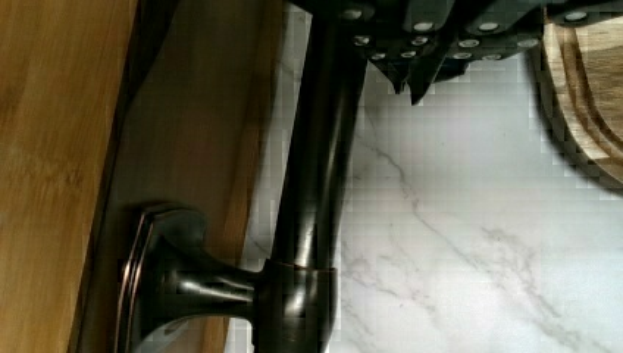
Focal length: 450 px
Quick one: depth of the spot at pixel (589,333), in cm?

~21.3 cm

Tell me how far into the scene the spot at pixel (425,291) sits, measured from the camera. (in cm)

~23.1 cm

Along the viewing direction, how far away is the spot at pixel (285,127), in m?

~0.240 m

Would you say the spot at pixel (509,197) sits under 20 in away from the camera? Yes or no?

yes

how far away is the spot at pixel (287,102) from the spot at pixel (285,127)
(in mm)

~13 mm

